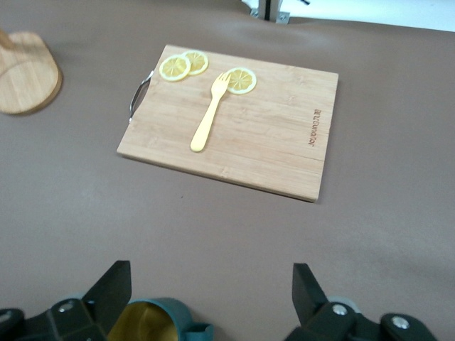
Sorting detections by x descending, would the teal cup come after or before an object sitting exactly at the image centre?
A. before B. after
B. after

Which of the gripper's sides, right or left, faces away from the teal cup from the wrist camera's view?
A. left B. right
B. right

